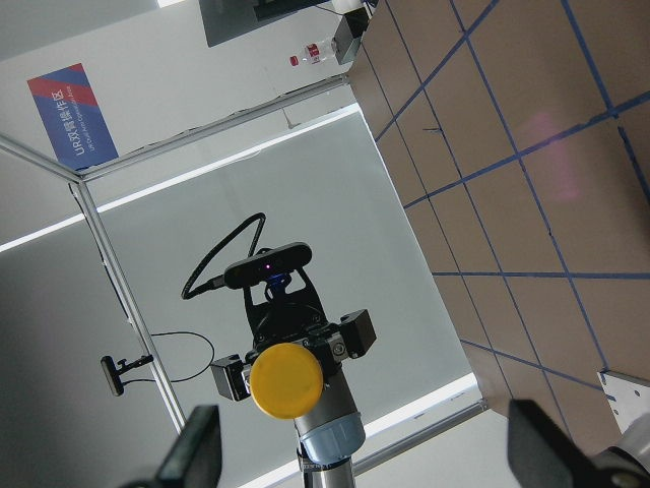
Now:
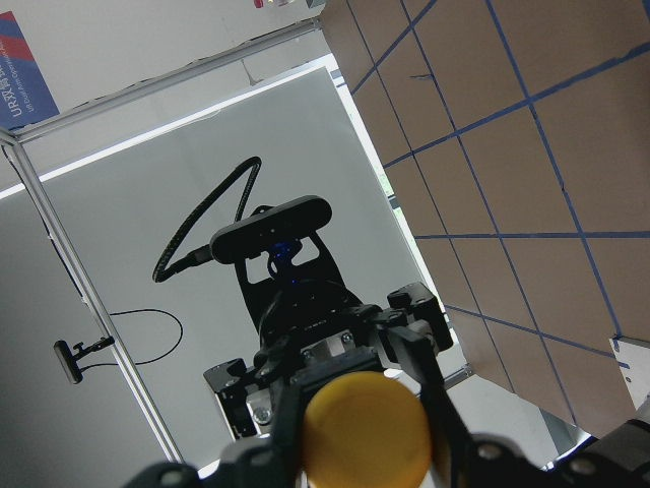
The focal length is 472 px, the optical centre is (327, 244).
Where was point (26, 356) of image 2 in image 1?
[74, 372]
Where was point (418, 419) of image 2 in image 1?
[314, 366]
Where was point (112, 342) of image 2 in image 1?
[151, 360]
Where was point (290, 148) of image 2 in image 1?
[324, 187]
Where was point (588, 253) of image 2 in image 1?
[575, 292]
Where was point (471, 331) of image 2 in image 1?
[485, 366]
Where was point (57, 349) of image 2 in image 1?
[103, 363]
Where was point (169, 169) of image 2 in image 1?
[211, 204]
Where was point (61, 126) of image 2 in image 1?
[119, 167]
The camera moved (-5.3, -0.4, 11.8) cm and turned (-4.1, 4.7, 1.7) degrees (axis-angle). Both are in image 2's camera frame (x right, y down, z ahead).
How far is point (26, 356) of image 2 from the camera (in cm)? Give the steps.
In image 1: (74, 372)
Lens distortion: small
Corrected for the turn = (74, 372) rotated by (4.1, -4.7, -1.7) degrees = (30, 350)
Disparity in y = 350 − 356 = -6 px, too small to triangulate
Depth ≈ 218.1 cm
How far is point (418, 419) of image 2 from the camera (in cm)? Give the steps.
In image 1: (314, 366)
Lens distortion: small
Corrected for the turn = (314, 366) rotated by (4.1, -4.7, -1.7) degrees = (279, 332)
Disparity in x = 279 − 418 = -139 px
Pixels from centre = 279 − 327 = -48 px
Depth = (focal length × move right − pixels from centre × move ahead) / disparity = (472 × (-5.3) − (-48) × 11.8) / (-139) = (-2501.6 − (-566.4)) / (-139) = -1935.2 / (-139) = 13.9 cm
